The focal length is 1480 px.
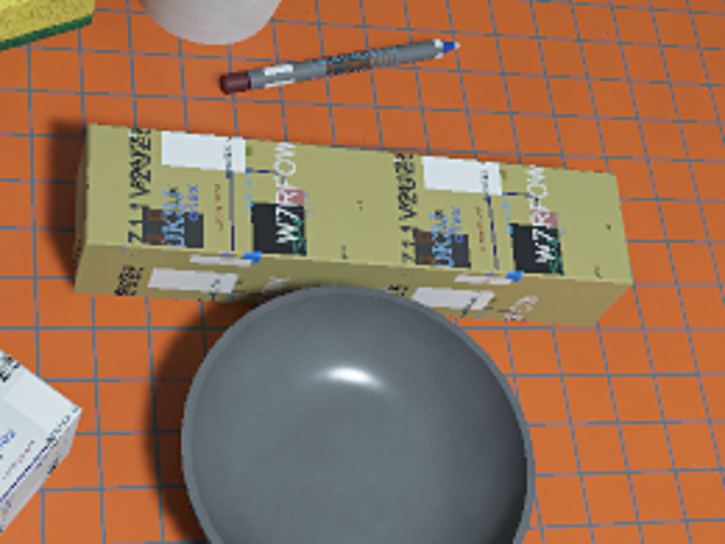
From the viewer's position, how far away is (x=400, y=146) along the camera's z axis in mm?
573

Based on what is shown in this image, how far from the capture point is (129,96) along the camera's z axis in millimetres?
549

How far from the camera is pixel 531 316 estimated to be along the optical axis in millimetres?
548

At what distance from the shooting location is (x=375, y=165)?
51.9 cm

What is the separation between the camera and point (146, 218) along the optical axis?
48.4 centimetres
